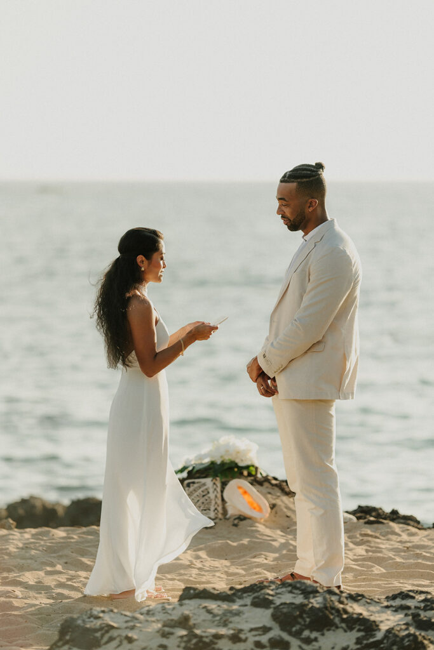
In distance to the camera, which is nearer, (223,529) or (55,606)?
(55,606)

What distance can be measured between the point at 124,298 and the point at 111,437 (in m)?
0.84

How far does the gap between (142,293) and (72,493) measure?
11.8m

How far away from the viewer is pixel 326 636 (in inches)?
248

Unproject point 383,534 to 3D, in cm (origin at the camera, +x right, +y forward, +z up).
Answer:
(128, 1243, -161)

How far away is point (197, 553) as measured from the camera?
1168 cm

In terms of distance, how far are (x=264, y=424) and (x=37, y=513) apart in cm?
1175

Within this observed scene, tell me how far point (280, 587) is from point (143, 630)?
0.74 m

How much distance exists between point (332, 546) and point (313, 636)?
8.29 feet

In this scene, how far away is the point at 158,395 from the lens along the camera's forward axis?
941cm

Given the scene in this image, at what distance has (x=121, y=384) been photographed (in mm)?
9414

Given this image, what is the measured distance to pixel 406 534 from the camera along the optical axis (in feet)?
40.9

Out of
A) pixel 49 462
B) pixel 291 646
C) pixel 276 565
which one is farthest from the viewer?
pixel 49 462

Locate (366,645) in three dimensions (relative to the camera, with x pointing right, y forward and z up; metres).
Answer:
(0.57, 6.20, -1.23)

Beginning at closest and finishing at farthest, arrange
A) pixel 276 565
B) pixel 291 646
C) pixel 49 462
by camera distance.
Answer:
1. pixel 291 646
2. pixel 276 565
3. pixel 49 462

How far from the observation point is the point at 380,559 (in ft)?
36.3

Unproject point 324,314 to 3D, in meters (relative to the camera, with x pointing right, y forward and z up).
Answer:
(0.57, 8.64, 0.06)

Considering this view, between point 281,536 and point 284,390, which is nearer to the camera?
point 284,390

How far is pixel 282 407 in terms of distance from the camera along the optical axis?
30.1 ft

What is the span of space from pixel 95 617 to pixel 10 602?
2.79 meters

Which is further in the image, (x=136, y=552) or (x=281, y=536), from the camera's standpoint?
(x=281, y=536)

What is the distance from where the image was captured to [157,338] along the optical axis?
9.40 meters

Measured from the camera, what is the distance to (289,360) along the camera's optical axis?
8944 millimetres
